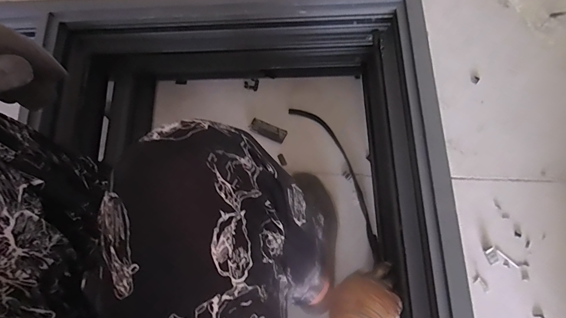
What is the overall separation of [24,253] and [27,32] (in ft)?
1.458

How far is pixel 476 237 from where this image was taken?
0.664 m

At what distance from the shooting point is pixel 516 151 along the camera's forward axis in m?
0.712

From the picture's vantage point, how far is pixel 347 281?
0.521 m

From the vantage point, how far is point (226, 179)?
0.218 m

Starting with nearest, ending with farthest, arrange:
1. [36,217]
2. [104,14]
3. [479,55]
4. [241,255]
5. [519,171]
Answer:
[241,255] → [36,217] → [104,14] → [519,171] → [479,55]

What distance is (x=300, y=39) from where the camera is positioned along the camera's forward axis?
61.1 cm

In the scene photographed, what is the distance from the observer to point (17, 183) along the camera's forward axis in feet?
0.895

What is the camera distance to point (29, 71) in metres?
0.236

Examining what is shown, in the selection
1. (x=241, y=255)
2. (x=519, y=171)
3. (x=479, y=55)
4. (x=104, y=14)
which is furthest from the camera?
(x=479, y=55)

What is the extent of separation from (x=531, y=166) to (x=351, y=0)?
1.598 feet

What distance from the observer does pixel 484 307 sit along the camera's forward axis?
0.642m

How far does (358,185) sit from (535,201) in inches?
13.23

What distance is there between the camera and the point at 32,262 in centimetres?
28.0

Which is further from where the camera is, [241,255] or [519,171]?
[519,171]

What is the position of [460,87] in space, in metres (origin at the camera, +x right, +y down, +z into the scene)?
(0.374, -0.150, 0.746)

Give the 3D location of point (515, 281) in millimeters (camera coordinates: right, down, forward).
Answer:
(418, 221, 648)

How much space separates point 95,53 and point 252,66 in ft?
0.951

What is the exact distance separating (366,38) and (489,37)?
0.368m

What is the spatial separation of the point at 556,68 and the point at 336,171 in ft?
1.750

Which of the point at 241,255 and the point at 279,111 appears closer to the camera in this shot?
the point at 241,255

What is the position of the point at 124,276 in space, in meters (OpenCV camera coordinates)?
(-0.094, 0.070, 0.206)

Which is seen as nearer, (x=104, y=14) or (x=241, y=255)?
(x=241, y=255)
